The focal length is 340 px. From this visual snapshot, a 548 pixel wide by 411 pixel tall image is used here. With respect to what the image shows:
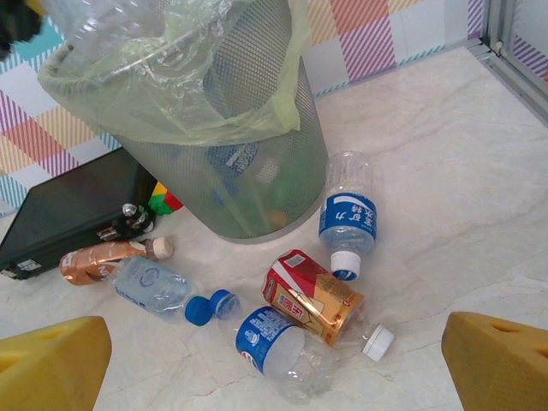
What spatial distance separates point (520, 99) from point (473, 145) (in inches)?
3.98

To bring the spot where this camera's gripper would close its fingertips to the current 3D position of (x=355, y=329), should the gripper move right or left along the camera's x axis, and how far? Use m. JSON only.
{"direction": "right", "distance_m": 0.084}

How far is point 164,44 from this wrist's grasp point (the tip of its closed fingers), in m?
0.218

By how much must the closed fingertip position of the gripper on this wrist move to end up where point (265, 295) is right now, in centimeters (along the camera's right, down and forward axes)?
(-0.6, 5.9, 26.4)

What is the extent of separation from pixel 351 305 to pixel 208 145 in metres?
0.200

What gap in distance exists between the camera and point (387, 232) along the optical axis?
402 millimetres

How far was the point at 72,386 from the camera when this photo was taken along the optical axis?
0.077 meters

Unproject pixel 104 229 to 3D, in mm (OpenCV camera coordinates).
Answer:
(-267, 38, 540)

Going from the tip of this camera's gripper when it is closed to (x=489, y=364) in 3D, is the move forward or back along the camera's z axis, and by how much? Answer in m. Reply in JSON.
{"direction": "back", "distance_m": 0.018}

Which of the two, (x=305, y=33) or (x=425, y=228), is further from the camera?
(x=425, y=228)

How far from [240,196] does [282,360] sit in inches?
6.97

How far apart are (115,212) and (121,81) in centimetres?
32.9

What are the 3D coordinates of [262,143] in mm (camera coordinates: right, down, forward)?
(-8, -64, 341)

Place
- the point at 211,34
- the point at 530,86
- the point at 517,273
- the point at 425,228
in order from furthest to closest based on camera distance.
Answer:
1. the point at 530,86
2. the point at 425,228
3. the point at 517,273
4. the point at 211,34

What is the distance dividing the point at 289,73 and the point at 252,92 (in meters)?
0.048

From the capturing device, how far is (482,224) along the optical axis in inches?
14.33

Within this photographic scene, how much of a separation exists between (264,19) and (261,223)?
23.8 centimetres

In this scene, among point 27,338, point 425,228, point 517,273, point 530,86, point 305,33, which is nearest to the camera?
point 27,338

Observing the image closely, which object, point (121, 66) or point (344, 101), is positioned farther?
point (344, 101)

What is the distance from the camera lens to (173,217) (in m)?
0.569

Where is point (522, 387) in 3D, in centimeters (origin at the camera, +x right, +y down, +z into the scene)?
(5.0, 3.6, 6.6)

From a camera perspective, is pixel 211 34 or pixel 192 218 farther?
pixel 192 218

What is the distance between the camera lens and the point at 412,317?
13.12 inches

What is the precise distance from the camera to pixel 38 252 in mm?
559

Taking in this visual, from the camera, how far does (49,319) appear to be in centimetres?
53.0

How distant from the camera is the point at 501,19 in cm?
54.8

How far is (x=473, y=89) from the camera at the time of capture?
19.45 inches
